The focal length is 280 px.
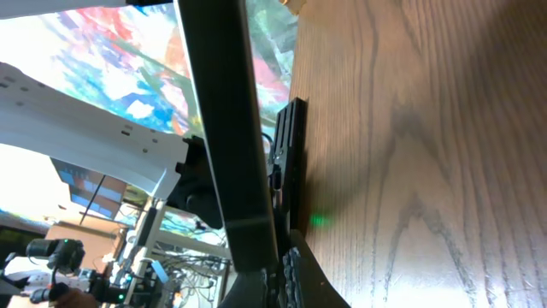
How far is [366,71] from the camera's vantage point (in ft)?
1.203

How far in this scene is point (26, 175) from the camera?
7.115ft

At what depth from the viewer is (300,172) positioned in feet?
1.363

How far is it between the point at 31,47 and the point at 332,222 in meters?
1.227

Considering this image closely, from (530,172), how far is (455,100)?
0.086m

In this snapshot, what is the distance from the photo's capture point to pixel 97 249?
3296 millimetres

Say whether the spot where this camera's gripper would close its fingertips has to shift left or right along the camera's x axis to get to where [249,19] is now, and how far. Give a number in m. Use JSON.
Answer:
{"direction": "left", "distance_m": 0.058}

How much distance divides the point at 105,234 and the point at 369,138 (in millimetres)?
3906

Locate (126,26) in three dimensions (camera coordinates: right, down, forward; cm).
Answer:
(-44.9, -39.0, 85.4)

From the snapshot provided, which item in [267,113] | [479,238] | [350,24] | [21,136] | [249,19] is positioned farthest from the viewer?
[267,113]

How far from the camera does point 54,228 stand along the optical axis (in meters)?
3.286

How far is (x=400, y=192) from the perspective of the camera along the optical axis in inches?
9.92

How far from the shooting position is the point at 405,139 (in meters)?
0.269

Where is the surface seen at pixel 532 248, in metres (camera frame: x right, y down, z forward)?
(0.153, 0.056, 0.161)

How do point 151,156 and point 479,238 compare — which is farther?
point 151,156

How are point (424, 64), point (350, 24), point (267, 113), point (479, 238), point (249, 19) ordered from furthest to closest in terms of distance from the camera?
point (267, 113), point (249, 19), point (350, 24), point (424, 64), point (479, 238)

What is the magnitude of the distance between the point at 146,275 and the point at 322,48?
1.298 metres

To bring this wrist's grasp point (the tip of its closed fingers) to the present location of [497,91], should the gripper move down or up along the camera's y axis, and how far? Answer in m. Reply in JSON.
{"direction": "up", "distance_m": 0.082}

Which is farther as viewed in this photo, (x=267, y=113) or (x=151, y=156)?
(x=267, y=113)

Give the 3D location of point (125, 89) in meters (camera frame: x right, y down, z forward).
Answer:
(-0.590, -0.256, 1.117)

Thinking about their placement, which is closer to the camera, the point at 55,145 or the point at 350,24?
the point at 55,145

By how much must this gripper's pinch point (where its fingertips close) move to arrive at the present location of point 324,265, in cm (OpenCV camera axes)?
(5.9, 8.9, 20.7)

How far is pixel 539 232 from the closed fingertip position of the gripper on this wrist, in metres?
0.171

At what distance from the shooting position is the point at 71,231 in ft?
10.852

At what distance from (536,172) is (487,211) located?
3.7 cm

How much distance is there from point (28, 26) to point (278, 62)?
0.826 meters

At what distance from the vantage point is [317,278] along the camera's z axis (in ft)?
0.218
